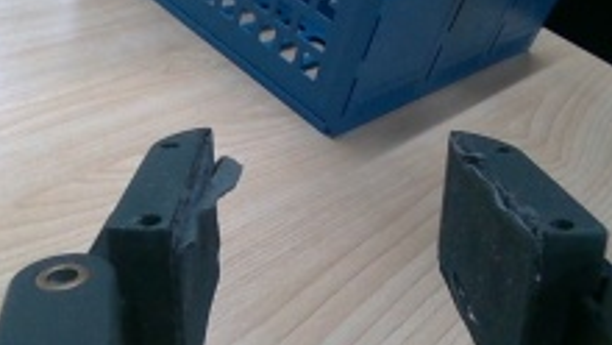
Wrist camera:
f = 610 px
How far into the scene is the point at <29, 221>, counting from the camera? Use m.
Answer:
around 0.241 metres
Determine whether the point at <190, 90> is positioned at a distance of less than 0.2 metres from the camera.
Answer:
no
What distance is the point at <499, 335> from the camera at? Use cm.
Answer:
around 8.7 centimetres
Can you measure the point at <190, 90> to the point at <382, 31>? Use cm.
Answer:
around 11.1 centimetres
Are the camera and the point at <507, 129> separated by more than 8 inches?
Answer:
yes
